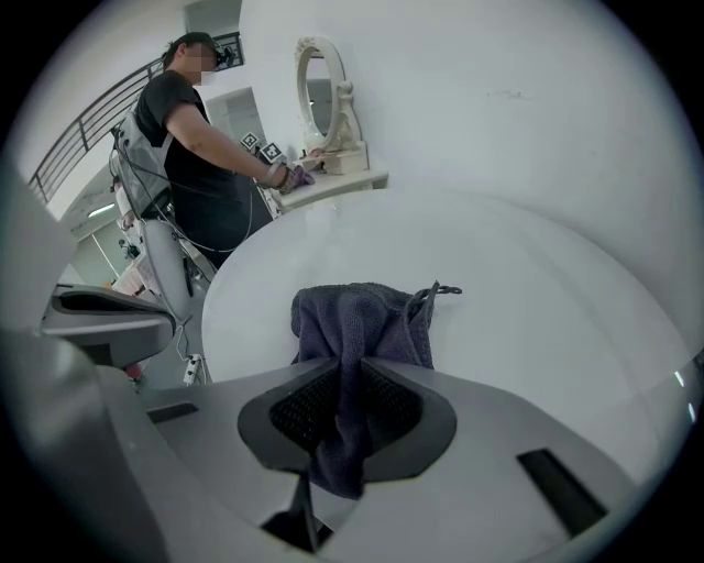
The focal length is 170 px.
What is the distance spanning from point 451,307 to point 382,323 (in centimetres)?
7.2

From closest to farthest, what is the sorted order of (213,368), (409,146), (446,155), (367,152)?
(213,368)
(446,155)
(409,146)
(367,152)

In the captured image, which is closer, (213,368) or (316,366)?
(316,366)

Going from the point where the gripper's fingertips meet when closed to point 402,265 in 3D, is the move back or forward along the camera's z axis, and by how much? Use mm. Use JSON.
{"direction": "forward", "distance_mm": 82}

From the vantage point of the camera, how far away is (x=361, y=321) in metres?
0.11

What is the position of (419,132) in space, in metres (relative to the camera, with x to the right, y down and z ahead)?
(0.221, -0.484, 0.417)

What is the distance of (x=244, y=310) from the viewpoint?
171mm

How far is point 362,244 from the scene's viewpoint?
234mm

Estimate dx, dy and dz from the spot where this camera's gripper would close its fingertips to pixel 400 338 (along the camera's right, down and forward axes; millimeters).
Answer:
(41, -12, 3)

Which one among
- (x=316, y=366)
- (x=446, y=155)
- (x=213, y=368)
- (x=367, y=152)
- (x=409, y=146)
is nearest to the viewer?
(x=316, y=366)

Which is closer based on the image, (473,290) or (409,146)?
(473,290)

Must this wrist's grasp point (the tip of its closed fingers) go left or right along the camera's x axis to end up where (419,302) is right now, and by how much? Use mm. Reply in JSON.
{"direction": "right", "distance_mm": 60}

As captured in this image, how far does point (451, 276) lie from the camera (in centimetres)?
16.3

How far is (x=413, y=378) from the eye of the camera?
0.237 ft

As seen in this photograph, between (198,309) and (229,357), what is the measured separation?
6.994ft

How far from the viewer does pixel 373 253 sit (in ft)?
0.70

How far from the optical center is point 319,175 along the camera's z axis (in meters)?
0.78

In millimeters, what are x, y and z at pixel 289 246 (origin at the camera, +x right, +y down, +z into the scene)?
(-104, -55, 264)

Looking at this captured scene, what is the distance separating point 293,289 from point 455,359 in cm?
17.3

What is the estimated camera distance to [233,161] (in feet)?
1.26

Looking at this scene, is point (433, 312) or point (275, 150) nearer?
point (433, 312)

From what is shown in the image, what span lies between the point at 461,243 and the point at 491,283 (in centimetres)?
7.7

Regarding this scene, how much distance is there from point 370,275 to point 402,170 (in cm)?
59.5

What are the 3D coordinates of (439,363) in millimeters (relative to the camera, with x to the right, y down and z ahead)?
(63, 61, 106)

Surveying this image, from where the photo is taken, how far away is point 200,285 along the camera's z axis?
1.79 meters

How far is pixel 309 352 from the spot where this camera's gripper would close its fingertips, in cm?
2.7

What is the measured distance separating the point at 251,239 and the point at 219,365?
0.925 ft
